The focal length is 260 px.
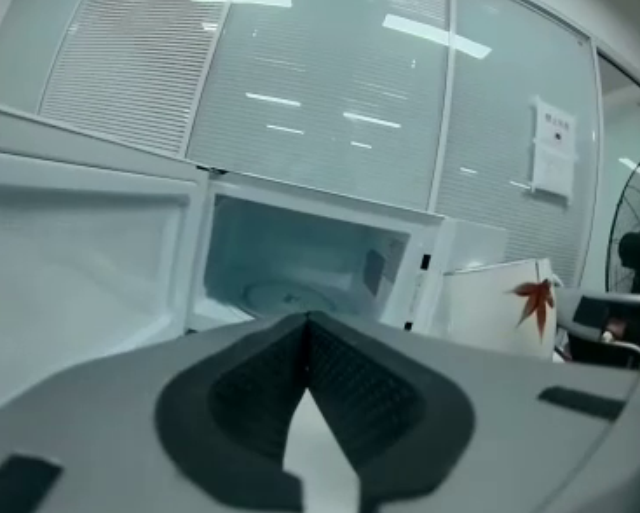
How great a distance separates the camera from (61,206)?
129 mm

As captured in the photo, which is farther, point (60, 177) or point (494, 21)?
point (494, 21)

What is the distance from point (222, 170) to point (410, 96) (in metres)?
0.988

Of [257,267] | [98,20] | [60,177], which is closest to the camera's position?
[60,177]

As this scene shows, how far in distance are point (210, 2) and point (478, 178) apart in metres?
1.526

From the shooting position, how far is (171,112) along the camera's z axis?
3.034 feet

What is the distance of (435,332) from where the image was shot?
14.45 inches

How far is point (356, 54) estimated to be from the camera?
2.947 feet

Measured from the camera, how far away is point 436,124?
983 mm

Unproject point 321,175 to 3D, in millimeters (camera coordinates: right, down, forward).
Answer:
(9, -321, 1012)

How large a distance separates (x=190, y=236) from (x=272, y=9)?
46.90 inches

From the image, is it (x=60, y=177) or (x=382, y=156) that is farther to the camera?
(x=382, y=156)

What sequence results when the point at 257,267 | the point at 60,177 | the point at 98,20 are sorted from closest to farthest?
the point at 60,177, the point at 257,267, the point at 98,20

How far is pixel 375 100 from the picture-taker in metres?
0.949

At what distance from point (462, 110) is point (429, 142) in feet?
0.779

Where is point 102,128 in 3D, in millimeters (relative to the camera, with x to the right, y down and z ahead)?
(-1057, -557, 922)

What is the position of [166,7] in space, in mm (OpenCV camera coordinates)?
(-767, -1180, 791)

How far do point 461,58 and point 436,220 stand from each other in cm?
112.7

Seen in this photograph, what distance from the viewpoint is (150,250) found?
251 mm

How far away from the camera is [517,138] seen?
101.9 centimetres

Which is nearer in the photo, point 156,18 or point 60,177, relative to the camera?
point 60,177

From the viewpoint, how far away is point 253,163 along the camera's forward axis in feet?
3.249

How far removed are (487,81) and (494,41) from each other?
25.7cm
